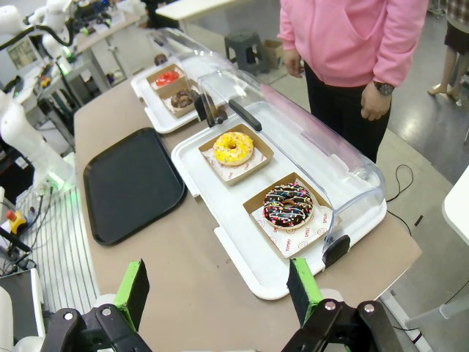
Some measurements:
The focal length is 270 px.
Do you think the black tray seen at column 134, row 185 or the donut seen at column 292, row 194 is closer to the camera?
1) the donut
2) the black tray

1

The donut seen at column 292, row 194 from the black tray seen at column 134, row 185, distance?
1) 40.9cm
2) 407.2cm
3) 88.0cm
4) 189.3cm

1

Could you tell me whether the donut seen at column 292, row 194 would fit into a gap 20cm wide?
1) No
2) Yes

2

